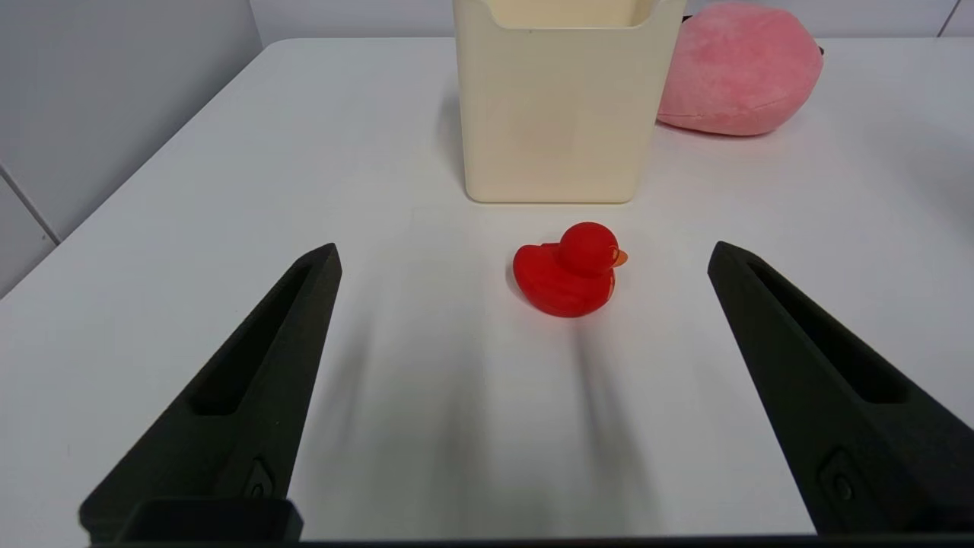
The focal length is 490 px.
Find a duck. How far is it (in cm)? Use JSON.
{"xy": [563, 269], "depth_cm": 24.4}
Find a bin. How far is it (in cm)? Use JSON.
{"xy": [563, 59], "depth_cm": 25.0}
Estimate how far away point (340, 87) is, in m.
0.475
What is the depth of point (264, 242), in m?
0.297
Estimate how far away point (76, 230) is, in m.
0.308
